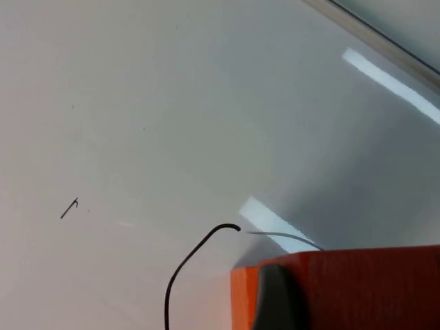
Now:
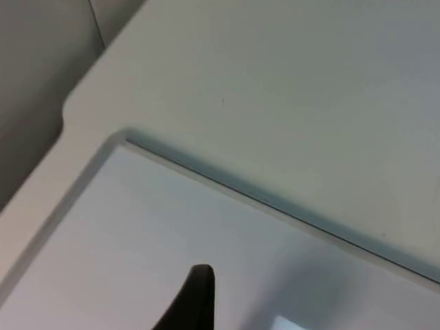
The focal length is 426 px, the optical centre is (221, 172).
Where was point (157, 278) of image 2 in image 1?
[129, 116]
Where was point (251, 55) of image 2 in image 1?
out of view
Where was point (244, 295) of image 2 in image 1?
[284, 171]
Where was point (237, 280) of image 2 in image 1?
[274, 143]
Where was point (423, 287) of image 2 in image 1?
out of view
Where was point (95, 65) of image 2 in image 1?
out of view
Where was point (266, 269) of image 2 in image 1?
[328, 132]
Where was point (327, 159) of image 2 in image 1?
out of view
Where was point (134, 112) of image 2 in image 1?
out of view
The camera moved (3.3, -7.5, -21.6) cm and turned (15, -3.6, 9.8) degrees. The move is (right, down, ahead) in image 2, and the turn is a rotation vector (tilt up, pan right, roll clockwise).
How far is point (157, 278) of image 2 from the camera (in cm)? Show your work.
In image 1: (129, 116)
Lens distortion: small
Without the rotation = (129, 116) rotated by (-15, 3.6, -9.8) degrees = (158, 242)
Parallax in y = 242 − 278 = -36 px
Pixels from centre = 242 − 172 = 70 px
Depth = (focal length × move down − pixels from centre × move ahead) ÷ parallax = (426 × (-7.5) − 70 × (-21.6)) ÷ (-36) = (-3195 − (-1512)) ÷ (-36) = -1683 ÷ (-36) = 46.8 cm
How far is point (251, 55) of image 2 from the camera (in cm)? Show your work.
In image 1: out of view, so can't triangulate
Estimated depth ≈ 62.5 cm
